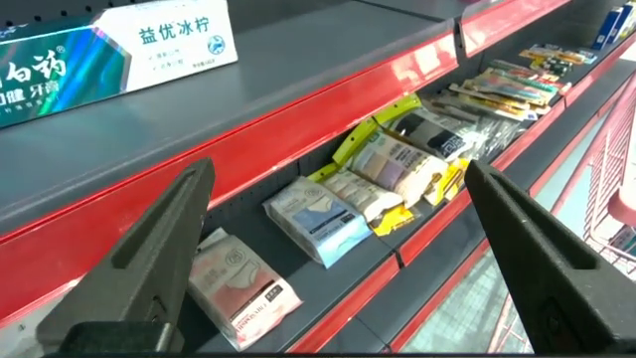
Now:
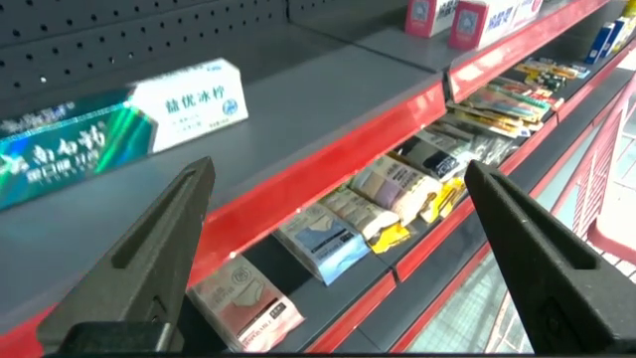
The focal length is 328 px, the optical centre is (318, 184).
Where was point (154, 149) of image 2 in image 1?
[128, 87]
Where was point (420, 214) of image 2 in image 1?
[425, 196]
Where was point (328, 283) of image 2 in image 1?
[328, 266]
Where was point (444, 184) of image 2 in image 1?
[450, 164]
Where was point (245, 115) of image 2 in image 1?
[234, 58]
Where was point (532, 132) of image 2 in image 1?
[538, 116]
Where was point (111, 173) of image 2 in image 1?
[77, 110]
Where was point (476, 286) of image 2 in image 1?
[480, 277]
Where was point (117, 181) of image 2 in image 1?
[83, 119]
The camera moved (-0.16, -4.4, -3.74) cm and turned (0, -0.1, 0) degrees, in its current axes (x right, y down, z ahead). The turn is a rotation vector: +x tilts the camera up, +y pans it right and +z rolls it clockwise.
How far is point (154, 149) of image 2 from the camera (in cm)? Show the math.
Match in image 1: (128, 87)
Lens distortion: small
Corrected for the turn = (128, 87) rotated by (0, 0.1, 0) degrees = (129, 87)
Disparity in y = 87 - 149 = -62 px
Pixels from centre = 87 - 184 = -97 px
Depth = (focal length × move down - pixels from centre × move ahead) / disparity = (328 × (-4.4) - (-97) × (-3.74)) / (-62) = (-1443.2 - 362.78) / (-62) = -1805.98 / (-62) = 29.1 cm
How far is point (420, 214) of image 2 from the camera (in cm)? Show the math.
Match in image 1: (425, 196)
Lens distortion: small
Corrected for the turn = (425, 196) rotated by (0, 0.1, 0) degrees = (426, 196)
Disparity in y = 196 - 214 = -18 px
Pixels from centre = 196 - 184 = 12 px
Depth = (focal length × move down - pixels from centre × move ahead) / disparity = (328 × (-4.4) - 12 × (-3.74)) / (-18) = (-1443.2 - (-44.88)) / (-18) = -1398.32 / (-18) = 77.7 cm
